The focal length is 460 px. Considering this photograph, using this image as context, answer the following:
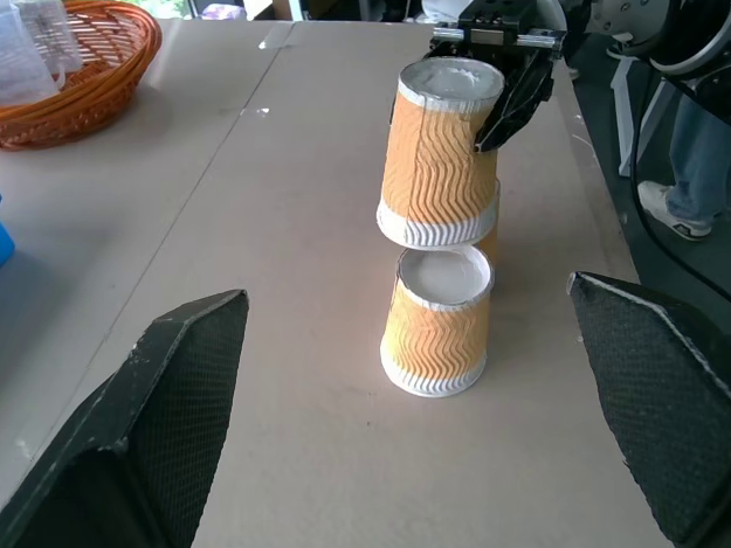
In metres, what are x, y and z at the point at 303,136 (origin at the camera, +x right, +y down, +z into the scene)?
(-0.066, -0.149, 0.497)

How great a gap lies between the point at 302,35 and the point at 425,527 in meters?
0.659

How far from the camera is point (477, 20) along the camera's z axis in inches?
10.44

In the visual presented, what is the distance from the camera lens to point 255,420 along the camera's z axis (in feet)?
0.938

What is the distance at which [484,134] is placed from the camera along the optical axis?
0.217 m

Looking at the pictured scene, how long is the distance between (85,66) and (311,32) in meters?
0.309

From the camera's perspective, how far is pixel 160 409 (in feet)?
0.209

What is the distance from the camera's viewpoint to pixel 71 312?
35.1 cm

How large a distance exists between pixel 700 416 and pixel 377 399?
0.239 meters

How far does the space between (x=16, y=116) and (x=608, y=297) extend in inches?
22.15

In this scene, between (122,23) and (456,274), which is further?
(122,23)

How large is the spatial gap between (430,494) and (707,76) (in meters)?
0.343

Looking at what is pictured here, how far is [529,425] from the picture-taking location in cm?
27.3

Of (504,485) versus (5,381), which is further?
(5,381)

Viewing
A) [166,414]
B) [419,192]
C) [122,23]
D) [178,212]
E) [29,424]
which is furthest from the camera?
[122,23]

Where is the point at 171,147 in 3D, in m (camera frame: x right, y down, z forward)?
(-0.207, -0.135, 0.490)

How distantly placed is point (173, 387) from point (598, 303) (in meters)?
0.076

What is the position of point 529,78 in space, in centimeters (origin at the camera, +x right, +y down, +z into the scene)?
(8.6, -10.3, 24.1)

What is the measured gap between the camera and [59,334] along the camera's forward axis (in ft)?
1.105

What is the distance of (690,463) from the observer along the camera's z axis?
0.064 meters

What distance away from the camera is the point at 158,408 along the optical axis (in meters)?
0.063

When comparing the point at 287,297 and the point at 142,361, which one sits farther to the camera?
the point at 287,297

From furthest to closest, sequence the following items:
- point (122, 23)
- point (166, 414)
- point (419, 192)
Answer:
1. point (122, 23)
2. point (419, 192)
3. point (166, 414)
